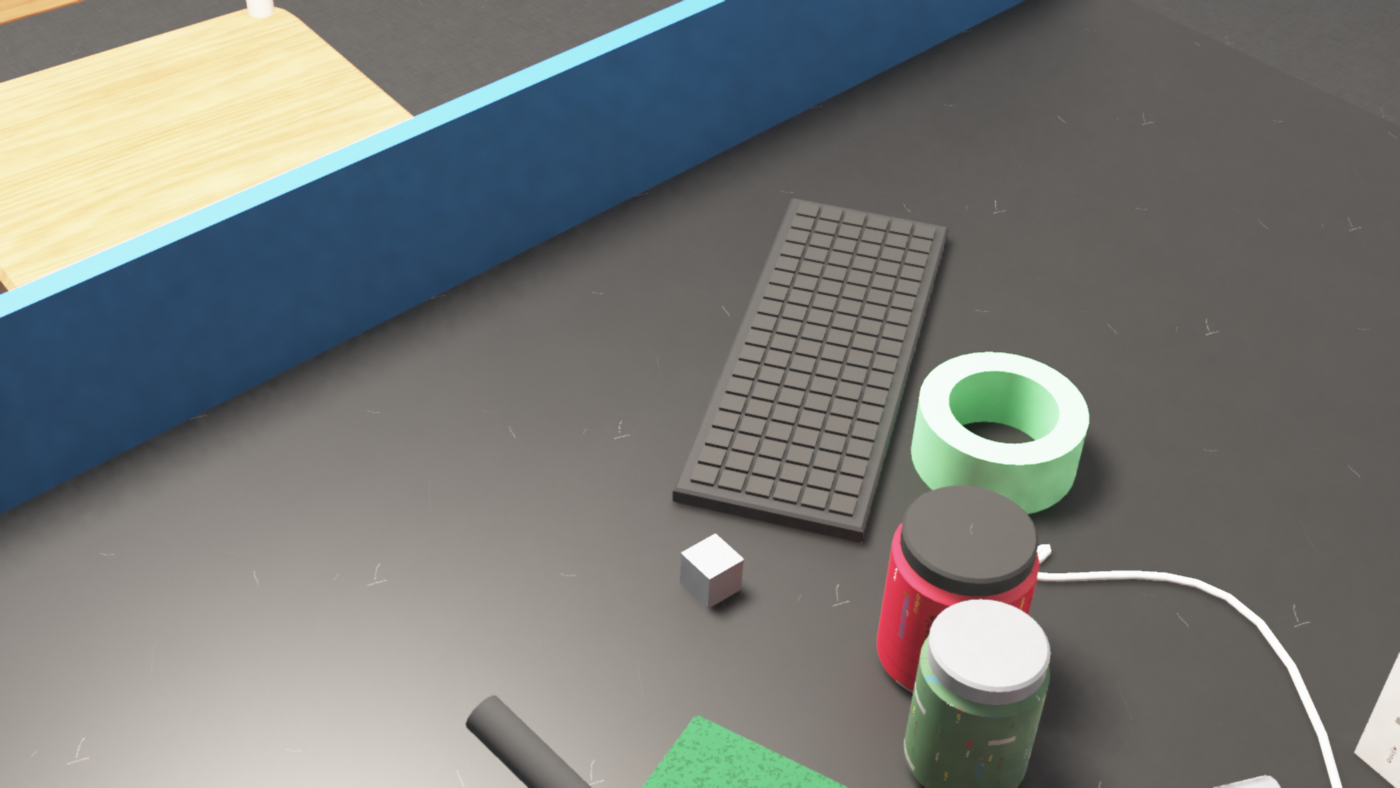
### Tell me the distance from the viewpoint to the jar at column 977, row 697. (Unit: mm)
970 mm

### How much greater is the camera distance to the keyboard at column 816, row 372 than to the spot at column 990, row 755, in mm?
295 mm

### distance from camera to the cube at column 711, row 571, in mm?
1124 mm

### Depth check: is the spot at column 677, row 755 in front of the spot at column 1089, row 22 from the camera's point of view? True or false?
true

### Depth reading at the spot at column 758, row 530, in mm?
1192 mm

